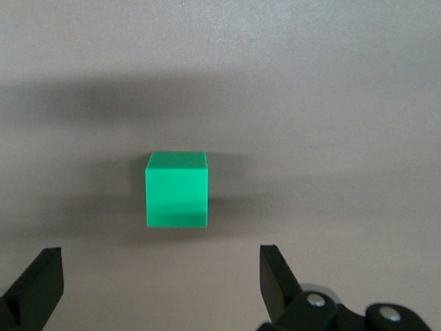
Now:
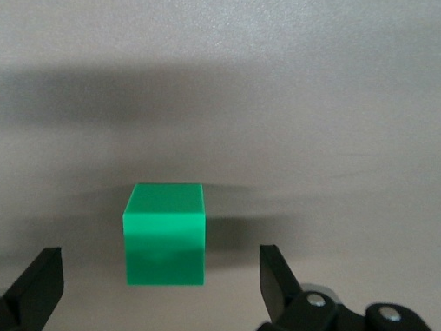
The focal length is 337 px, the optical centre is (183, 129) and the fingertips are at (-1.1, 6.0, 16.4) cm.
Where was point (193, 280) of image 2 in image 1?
[198, 222]
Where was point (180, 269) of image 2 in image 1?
[188, 213]
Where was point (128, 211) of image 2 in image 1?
[148, 167]
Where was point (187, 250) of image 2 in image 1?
[194, 199]
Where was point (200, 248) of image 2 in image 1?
[204, 197]
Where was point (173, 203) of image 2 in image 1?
[183, 164]
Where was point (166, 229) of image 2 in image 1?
[178, 183]
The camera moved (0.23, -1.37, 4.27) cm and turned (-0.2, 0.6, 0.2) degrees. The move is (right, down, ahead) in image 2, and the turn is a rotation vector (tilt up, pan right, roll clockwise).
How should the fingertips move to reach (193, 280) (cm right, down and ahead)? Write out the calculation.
Match in image 1: (198, 222)
Lens distortion: small
With the camera's turn undone = (198, 222) rotated by (0.2, -0.6, -0.2) degrees = (195, 221)
Parallax in y = 221 − 280 = -59 px
Pixels from centre = 221 − 129 = 92 px
Depth = (focal length × move down − pixels from centre × move ahead) ÷ parallax = (337 × (-1.37) − 92 × 4.27) ÷ (-59) = (-461.69 − 392.84) ÷ (-59) = -854.53 ÷ (-59) = 14.5 cm
Right of the camera = (x − centre x) × depth ÷ focal length = (193 − 183) × 14.5 ÷ 337 = 0.4 cm
Down from the camera = (y − centre y) × depth ÷ focal length = (280 − 129) × 14.5 ÷ 337 = 6.5 cm
From the fingertips = (right, down, depth) − fingertips = (0.4, 6.5, 14.5) − (-1.1, 6.0, 16.4) = (1.5, 0.5, -1.9) cm
If I closed now, would that point be between the fingertips? yes
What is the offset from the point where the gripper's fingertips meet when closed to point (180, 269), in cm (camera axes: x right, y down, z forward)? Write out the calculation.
Match in image 1: (188, 213)
Lens distortion: small
With the camera's turn undone = (188, 213) rotated by (0.2, -0.6, -0.2) degrees = (185, 212)
Parallax in y = 212 − 269 = -57 px
Pixels from centre = 212 − 129 = 83 px
Depth = (focal length × move down − pixels from centre × move ahead) ÷ parallax = (337 × (-1.37) − 83 × 4.27) ÷ (-57) = (-461.69 − 354.41) ÷ (-57) = -816.1 ÷ (-57) = 14.3 cm
Right of the camera = (x − centre x) × depth ÷ focal length = (180 − 183) × 14.3 ÷ 337 = -0.1 cm
Down from the camera = (y − centre y) × depth ÷ focal length = (269 − 129) × 14.3 ÷ 337 = 5.9 cm
From the fingertips = (right, down, depth) − fingertips = (-0.1, 5.9, 14.3) − (-1.1, 6.0, 16.4) = (1.0, -0.1, -2.1) cm
If I closed now, would that point be between the fingertips? yes
